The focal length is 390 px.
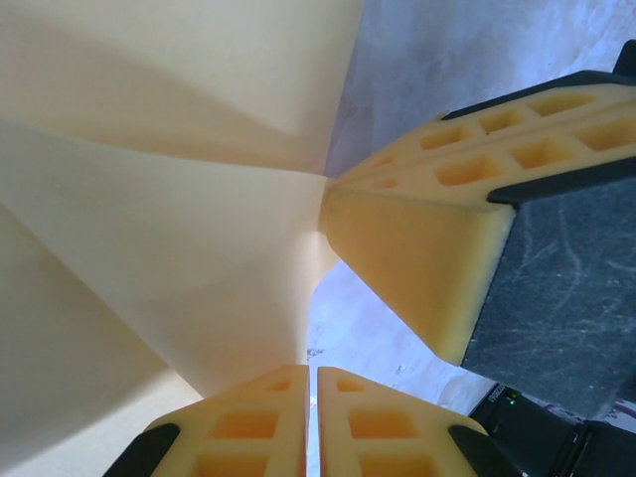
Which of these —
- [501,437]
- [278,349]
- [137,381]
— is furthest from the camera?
[501,437]

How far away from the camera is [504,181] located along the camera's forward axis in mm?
63

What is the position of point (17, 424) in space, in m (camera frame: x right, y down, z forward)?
(-0.057, 0.035, 0.074)

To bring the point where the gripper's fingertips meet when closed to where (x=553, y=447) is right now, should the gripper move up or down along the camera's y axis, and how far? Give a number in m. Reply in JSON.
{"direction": "down", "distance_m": 0.137}

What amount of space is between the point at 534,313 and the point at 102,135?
0.077 m

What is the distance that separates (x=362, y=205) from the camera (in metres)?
0.082

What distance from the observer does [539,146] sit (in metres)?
0.071

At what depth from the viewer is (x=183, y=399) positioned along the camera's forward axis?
4.01 inches

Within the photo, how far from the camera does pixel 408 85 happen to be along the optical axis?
4.74 inches

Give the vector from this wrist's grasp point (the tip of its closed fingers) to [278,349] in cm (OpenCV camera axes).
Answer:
(-1.1, -0.2, 2.5)

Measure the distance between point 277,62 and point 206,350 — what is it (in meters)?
0.071

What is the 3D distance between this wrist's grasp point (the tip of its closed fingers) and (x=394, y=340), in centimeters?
9.4

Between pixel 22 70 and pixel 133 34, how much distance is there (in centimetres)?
1.8

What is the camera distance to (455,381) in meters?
0.278

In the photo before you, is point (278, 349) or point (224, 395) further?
point (278, 349)

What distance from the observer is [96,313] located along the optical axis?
0.077 metres

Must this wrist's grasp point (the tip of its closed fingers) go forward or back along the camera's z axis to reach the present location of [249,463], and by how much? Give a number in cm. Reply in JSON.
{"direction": "back", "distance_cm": 3.4}

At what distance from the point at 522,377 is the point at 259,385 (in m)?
0.049

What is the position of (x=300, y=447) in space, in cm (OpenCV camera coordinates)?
(-0.2, 3.2, 6.0)

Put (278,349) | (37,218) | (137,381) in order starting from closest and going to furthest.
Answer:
(37,218) → (137,381) → (278,349)

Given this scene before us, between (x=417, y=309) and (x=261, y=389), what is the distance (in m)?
0.035

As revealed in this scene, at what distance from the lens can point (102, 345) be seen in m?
0.080

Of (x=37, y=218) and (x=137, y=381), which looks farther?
(x=137, y=381)

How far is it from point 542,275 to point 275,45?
6.8cm

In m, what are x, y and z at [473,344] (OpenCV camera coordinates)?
(0.028, 0.018, 0.067)

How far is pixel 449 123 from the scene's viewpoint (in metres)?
0.097
